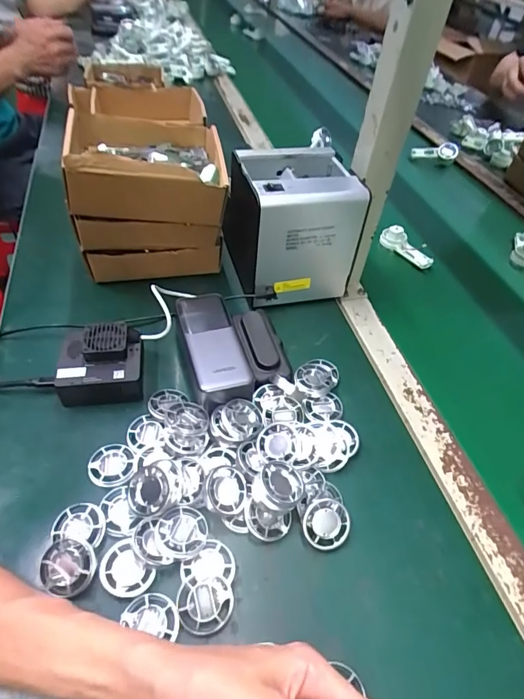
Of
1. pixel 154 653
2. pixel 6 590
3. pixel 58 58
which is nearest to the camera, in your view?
pixel 154 653

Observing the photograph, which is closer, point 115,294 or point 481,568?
point 481,568

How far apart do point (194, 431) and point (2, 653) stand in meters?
0.193

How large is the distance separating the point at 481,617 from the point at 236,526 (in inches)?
7.71

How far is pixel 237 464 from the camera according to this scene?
1.236 ft

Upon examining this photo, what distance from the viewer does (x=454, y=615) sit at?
32.2 cm

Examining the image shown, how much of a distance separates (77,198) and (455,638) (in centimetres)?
50.4

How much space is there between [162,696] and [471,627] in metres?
0.228

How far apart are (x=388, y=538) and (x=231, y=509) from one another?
0.436ft

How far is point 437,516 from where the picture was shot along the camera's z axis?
0.374 metres

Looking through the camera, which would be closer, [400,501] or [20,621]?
[20,621]

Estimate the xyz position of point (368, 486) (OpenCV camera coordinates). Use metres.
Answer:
(0.095, 0.122, 0.386)

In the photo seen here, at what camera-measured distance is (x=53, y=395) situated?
421 millimetres

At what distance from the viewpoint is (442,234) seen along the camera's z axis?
643 mm

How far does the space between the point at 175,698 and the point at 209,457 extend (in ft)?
0.606

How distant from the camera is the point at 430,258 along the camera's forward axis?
637mm

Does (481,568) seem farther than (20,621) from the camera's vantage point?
Yes

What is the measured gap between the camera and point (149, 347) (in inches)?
18.64

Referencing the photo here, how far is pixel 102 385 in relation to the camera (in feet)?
1.329

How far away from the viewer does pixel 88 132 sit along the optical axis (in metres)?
0.533

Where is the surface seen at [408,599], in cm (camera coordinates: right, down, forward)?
(11.1, 19.1, 32.9)

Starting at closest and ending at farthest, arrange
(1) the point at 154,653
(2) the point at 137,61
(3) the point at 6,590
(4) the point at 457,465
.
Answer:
(1) the point at 154,653 → (3) the point at 6,590 → (4) the point at 457,465 → (2) the point at 137,61

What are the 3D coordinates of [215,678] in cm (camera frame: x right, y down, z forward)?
(-2.4, 16.5, 21.6)
